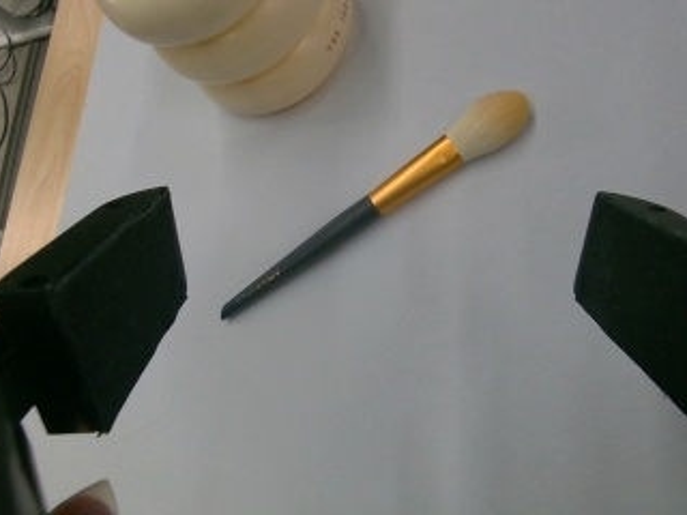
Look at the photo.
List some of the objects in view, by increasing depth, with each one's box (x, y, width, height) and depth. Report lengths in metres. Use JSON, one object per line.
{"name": "makeup brush", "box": [221, 90, 309, 230], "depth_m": 0.203}
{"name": "cream ribbed container", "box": [99, 0, 255, 114], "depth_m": 0.220}

